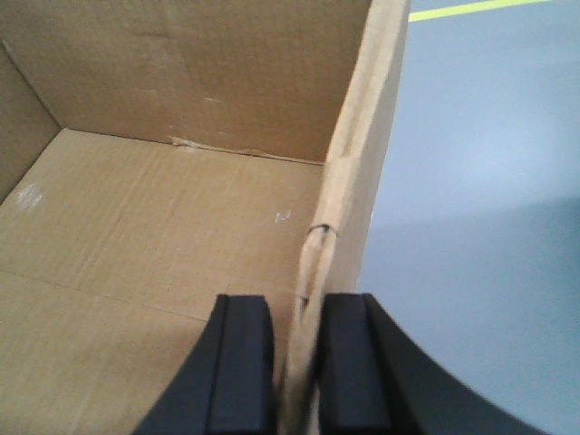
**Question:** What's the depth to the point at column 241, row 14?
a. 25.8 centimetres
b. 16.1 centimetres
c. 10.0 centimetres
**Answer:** a

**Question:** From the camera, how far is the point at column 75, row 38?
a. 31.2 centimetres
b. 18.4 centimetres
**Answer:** a

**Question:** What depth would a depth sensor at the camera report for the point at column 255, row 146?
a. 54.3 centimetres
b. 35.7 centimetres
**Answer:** b

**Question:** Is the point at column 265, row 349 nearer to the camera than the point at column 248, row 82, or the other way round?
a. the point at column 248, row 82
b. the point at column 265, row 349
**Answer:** b

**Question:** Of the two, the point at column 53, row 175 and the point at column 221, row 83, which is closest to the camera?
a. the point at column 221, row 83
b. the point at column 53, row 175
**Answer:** a

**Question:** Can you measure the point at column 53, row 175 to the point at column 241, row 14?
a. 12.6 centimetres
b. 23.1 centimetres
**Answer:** b

